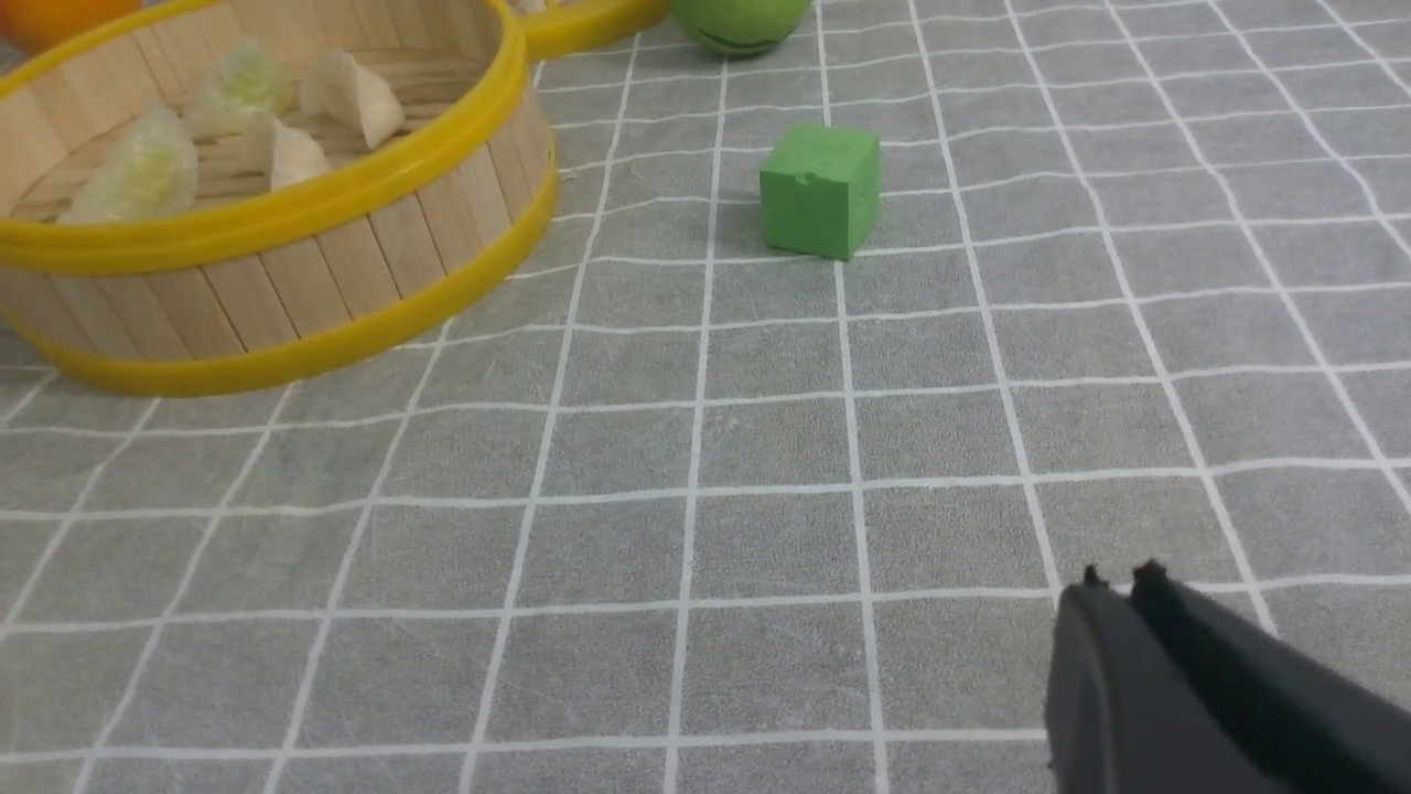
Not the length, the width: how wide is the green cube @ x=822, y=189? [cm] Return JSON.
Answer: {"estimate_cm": 4.6}
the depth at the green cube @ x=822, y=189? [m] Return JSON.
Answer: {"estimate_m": 0.358}
